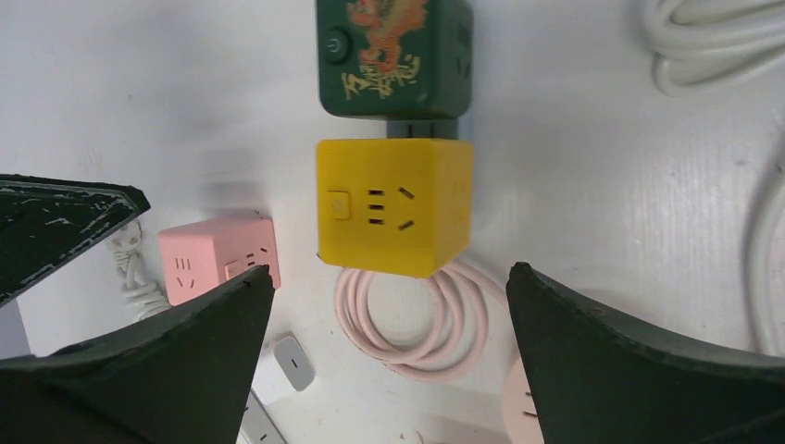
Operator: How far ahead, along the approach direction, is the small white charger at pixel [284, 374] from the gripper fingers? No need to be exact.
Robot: 2 cm
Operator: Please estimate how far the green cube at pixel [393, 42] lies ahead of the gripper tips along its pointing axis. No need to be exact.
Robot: 8 cm
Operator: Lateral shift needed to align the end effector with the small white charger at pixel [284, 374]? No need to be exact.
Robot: left: 8 cm
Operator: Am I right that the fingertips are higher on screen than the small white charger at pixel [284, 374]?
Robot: yes
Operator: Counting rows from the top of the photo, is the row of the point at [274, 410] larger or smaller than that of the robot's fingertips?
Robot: larger
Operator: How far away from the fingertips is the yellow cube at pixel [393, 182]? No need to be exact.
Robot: 4 cm
